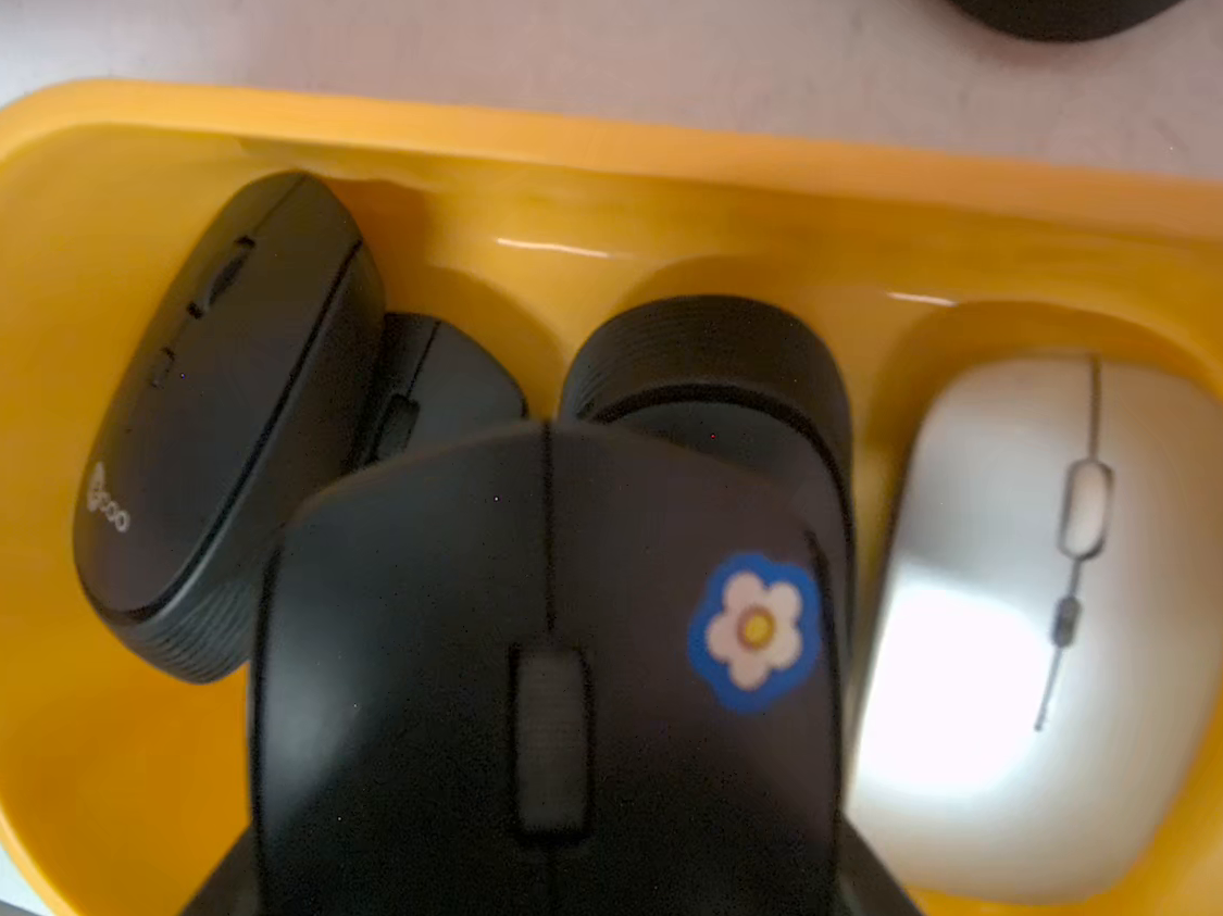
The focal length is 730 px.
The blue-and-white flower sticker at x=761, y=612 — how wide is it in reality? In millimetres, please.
Roughly 14 millimetres

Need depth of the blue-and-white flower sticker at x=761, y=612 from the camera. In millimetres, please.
Roughly 77 millimetres

